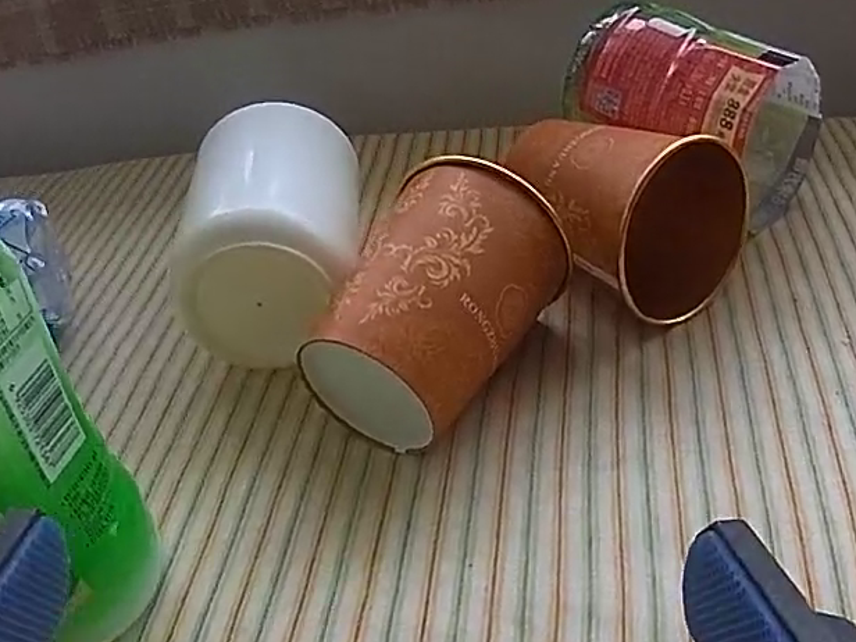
Query: To move the white cup @ (264,250) away from the middle of the image, do I slide it left or right?
Result: Left.
Query: Moving from the copper cup @ (466,257) to the white cup @ (264,250), does the horizontal pixel coordinate increase?
Result: No.
